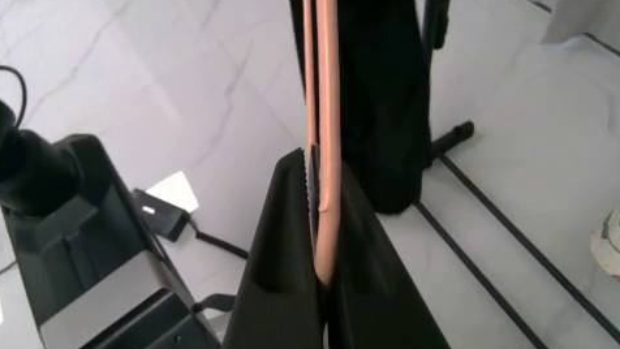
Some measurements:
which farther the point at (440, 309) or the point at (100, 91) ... point at (100, 91)
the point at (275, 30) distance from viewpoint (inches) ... 62
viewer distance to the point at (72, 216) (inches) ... 18
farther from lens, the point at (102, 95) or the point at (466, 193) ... point at (102, 95)
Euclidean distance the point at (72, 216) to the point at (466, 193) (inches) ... 38
